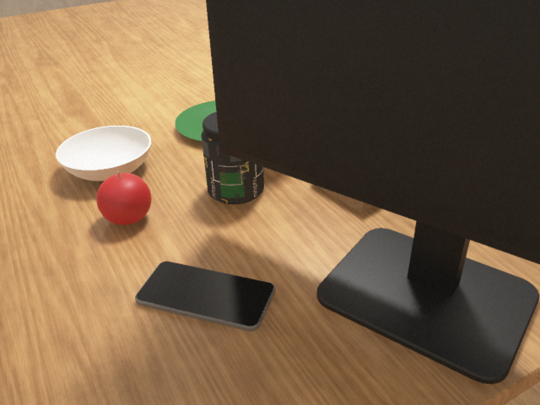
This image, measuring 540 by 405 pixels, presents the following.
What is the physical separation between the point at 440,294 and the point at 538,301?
11.5cm

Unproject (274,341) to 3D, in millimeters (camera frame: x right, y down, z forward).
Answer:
(5, 151, 563)

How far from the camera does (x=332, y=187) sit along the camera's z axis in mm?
613

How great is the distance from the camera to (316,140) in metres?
0.591

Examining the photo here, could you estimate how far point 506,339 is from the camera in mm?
543

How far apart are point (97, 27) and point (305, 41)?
1248 millimetres

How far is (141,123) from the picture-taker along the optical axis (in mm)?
1020

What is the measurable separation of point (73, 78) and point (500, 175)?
1.055 metres

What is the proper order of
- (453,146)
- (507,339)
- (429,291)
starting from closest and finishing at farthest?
1. (453,146)
2. (507,339)
3. (429,291)

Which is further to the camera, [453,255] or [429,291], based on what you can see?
[429,291]

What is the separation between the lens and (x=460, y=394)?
0.502 metres

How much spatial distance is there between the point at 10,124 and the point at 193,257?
593 millimetres

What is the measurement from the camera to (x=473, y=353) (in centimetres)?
53.0

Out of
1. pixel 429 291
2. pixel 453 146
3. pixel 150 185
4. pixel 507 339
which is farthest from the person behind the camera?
pixel 150 185

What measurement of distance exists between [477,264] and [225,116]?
0.366 meters

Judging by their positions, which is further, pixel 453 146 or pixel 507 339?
pixel 507 339

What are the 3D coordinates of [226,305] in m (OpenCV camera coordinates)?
(-0.050, 0.119, 0.597)

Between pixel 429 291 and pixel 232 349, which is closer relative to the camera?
pixel 232 349

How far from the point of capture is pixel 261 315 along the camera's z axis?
1.914 ft

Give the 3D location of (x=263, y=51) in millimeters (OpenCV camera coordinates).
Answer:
(-7, -168, 576)

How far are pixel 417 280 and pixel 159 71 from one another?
88.2 cm

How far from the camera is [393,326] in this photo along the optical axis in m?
0.562

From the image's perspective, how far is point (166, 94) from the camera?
44.85 inches
